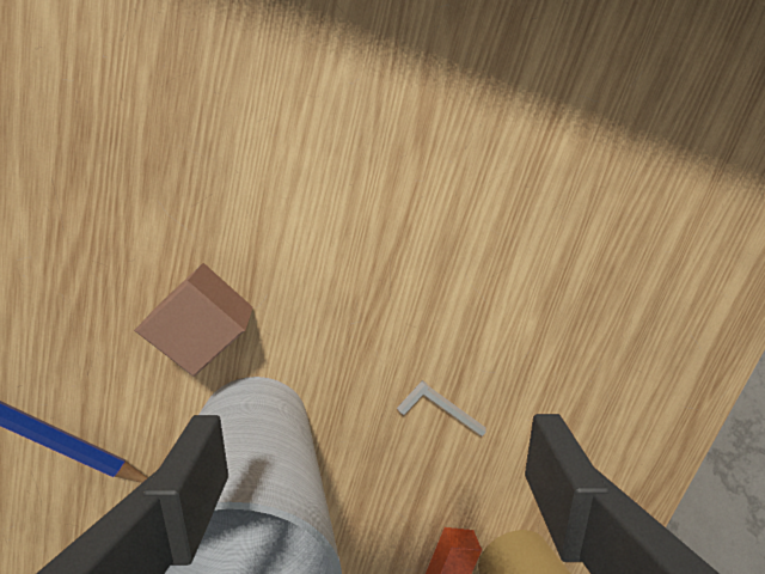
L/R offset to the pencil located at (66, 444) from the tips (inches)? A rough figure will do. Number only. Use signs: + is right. -7
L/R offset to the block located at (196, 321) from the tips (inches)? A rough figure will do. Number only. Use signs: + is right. -3
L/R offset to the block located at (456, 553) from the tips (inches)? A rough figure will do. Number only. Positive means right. 2
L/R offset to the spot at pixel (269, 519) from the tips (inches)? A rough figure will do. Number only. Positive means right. -2
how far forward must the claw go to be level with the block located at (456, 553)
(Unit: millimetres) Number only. 116
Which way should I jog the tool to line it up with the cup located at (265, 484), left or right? left
